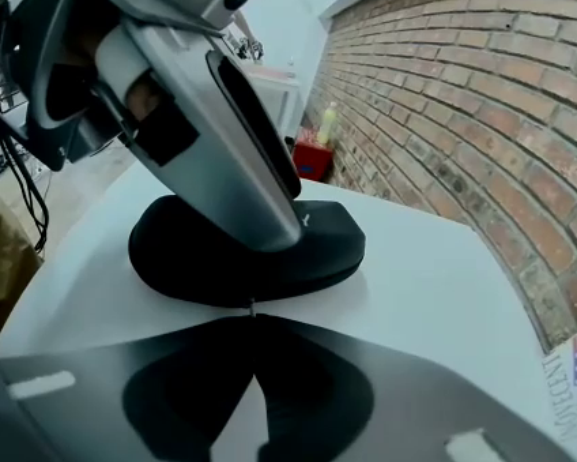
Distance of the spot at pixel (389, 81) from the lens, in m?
0.684 m.

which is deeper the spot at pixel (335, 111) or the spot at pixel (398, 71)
The spot at pixel (335, 111).

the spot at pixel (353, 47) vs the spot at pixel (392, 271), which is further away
The spot at pixel (353, 47).

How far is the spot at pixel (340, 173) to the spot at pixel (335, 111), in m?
0.341 m.

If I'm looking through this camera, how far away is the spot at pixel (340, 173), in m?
1.032 m.

